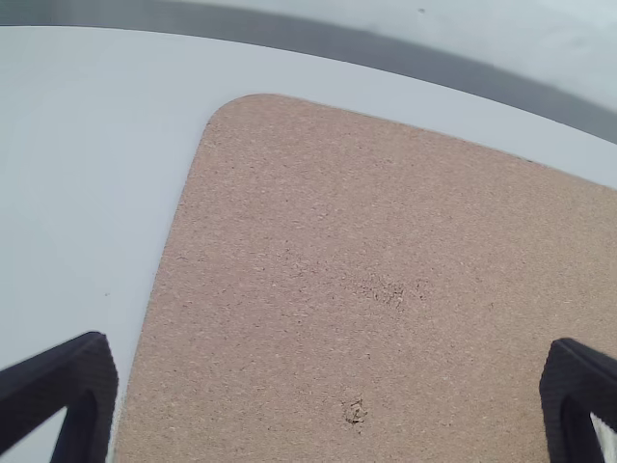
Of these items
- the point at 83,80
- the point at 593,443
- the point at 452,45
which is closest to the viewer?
the point at 593,443

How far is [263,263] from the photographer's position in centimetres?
29.5

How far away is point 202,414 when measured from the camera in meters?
0.257

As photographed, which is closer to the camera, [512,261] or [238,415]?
[238,415]

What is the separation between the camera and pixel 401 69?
2.327 ft

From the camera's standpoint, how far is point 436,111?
36.1cm

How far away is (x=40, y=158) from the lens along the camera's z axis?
30.5 cm

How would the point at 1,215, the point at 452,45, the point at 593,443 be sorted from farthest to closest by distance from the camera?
the point at 452,45 > the point at 1,215 > the point at 593,443

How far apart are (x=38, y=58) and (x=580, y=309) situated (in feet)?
1.456

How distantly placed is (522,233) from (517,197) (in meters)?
0.027

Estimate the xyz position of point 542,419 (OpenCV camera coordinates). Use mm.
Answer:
(125, 107, 279)

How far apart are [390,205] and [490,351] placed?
4.18 inches

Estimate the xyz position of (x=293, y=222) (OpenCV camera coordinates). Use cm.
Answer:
(-2.2, -1.1, 30.8)

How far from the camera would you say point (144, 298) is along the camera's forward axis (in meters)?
0.280

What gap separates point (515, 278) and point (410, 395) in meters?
0.101

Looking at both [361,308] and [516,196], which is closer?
[361,308]

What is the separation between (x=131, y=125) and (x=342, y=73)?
152 mm

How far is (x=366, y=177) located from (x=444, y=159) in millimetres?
57

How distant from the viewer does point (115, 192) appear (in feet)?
0.992

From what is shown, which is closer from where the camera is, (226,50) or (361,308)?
(361,308)

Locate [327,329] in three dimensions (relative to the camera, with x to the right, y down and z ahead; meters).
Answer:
(-0.003, 0.048, 0.285)

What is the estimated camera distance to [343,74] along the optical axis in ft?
1.190

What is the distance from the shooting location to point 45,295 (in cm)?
27.0
